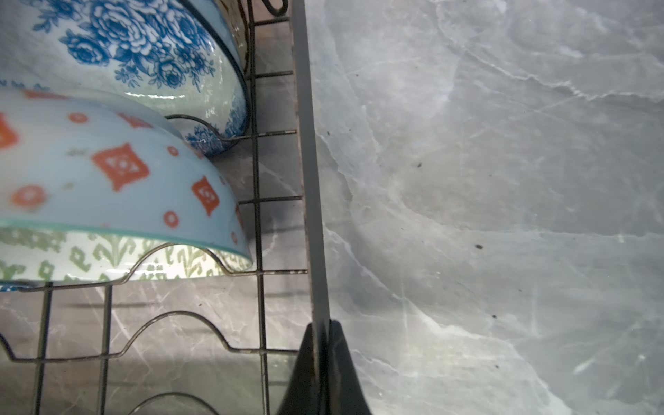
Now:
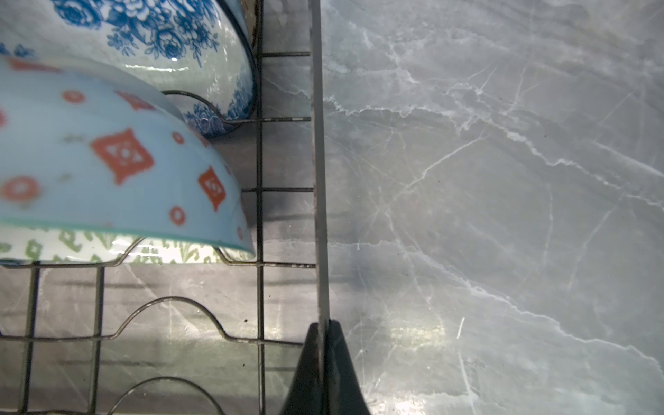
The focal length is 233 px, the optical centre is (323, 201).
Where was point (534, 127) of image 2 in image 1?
out of view
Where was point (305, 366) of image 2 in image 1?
on the gripper
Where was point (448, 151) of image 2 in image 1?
out of view
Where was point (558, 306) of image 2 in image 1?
out of view
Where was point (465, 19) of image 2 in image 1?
out of view
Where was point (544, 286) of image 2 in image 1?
out of view
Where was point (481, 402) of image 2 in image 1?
out of view
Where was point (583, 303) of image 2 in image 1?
out of view
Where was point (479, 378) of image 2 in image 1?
out of view
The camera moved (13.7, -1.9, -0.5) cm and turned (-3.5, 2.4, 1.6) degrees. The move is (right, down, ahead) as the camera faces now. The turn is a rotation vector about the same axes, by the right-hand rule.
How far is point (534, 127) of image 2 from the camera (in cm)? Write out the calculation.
In image 1: out of view, so can't triangulate
Estimated depth ~ 14.0 cm
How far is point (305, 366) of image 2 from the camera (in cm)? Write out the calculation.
In image 1: it moves with the camera, so can't triangulate
Estimated depth ~ 6.9 cm
